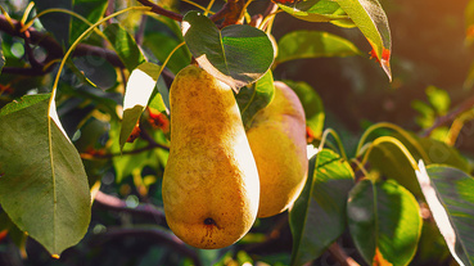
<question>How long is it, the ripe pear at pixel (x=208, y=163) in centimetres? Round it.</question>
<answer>Around 10 centimetres.</answer>
